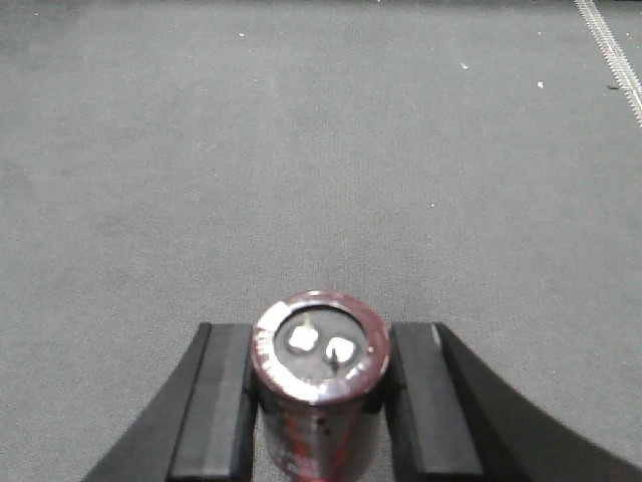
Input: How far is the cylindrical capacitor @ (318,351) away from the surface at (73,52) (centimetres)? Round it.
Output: 75 centimetres
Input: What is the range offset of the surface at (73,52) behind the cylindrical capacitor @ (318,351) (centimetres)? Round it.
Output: 61 centimetres
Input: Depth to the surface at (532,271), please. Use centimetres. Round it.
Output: 47 centimetres
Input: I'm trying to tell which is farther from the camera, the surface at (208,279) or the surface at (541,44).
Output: the surface at (541,44)
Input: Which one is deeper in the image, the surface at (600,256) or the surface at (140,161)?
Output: the surface at (140,161)
